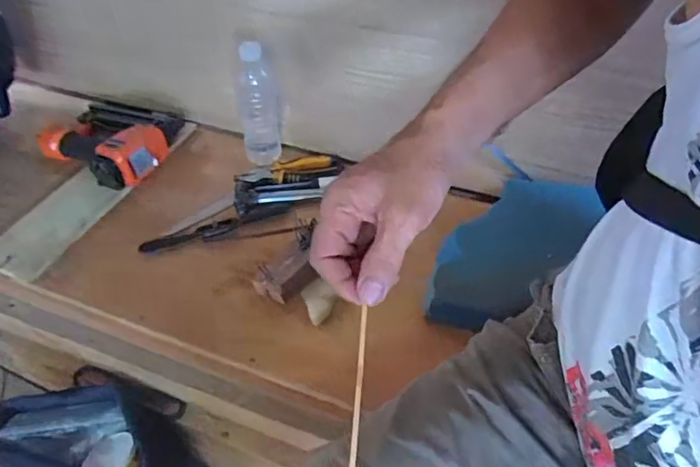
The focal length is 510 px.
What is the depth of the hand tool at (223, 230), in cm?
69.5
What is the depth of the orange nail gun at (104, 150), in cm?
78.9
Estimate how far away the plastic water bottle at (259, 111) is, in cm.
73.2
